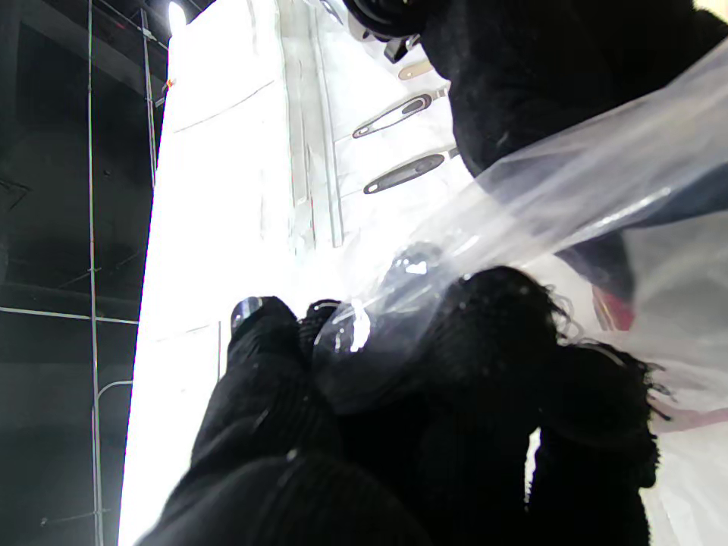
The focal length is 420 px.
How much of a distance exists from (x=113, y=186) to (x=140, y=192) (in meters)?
0.127

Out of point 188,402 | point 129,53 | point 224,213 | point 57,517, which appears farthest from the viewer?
point 129,53

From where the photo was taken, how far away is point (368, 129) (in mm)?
700

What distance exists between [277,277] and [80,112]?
2.081 meters

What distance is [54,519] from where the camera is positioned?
1602mm

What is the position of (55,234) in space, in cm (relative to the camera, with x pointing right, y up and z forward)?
(-136.5, 16.8, 187.8)

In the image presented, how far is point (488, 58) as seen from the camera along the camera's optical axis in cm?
11.1

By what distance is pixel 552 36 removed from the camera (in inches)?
4.21

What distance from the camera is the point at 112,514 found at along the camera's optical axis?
173.4cm

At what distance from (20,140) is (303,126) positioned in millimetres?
1827

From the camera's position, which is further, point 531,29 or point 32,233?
point 32,233

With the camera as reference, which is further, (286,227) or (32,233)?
(32,233)

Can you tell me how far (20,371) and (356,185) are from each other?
1.738m

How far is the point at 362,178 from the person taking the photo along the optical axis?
2.215ft

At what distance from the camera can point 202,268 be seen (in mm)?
758

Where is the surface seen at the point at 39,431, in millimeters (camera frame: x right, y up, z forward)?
(-1278, -626, 1644)

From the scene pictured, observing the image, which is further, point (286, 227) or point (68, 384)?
point (68, 384)

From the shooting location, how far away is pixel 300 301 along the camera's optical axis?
65.1 centimetres

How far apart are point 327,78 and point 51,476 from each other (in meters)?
1.851

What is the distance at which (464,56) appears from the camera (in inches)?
4.64

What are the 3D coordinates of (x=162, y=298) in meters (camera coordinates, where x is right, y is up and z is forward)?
(-0.369, -0.047, 0.773)

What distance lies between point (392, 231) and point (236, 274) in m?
0.288

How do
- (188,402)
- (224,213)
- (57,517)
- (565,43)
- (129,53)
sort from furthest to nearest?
(129,53), (57,517), (224,213), (188,402), (565,43)
